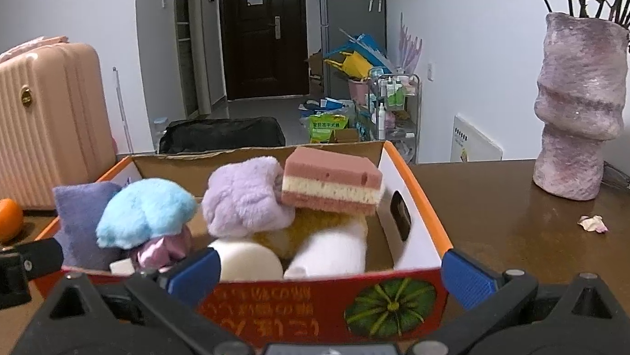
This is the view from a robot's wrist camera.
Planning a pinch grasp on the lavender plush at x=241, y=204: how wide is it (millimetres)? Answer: It's about 54 mm across.
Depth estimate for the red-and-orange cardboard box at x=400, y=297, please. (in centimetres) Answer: Approximately 19 cm.
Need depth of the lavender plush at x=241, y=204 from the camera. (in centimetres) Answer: That's 22 cm.
